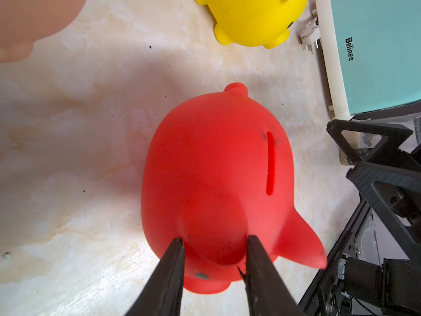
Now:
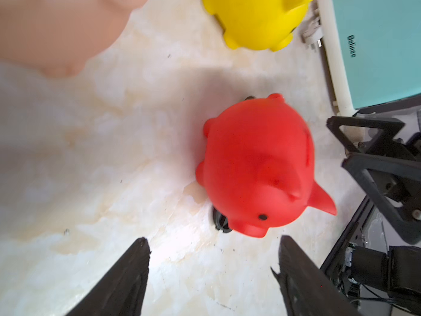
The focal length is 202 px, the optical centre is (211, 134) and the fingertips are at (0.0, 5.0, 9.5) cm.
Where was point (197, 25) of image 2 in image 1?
[184, 15]
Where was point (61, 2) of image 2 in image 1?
out of view
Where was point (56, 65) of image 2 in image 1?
out of view
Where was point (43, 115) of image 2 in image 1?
out of view
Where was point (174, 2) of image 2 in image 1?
out of view
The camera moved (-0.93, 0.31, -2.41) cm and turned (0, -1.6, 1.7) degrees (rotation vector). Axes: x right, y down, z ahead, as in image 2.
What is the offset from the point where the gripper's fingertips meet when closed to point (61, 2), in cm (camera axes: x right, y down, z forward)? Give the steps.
Match in image 1: out of view, so can't triangulate
Depth by eye: about 8.1 cm
Right of the camera: about -6.0 cm
Down from the camera: about -4.9 cm
Offset = (right, down, depth) - fingertips = (-6.0, -4.9, 8.1) - (0.0, 5.0, 9.5) = (-6.0, -9.9, -1.4) cm
Between the fingers? no
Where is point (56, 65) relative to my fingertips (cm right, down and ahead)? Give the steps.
Match in image 1: out of view, so can't triangulate
Depth by eye: about 11.6 cm
Right of the camera: about -8.9 cm
Down from the camera: about -3.7 cm
Offset = (right, down, depth) - fingertips = (-8.9, -3.7, 11.6) - (0.0, 5.0, 9.5) = (-8.9, -8.7, 2.1) cm
Between the fingers? no
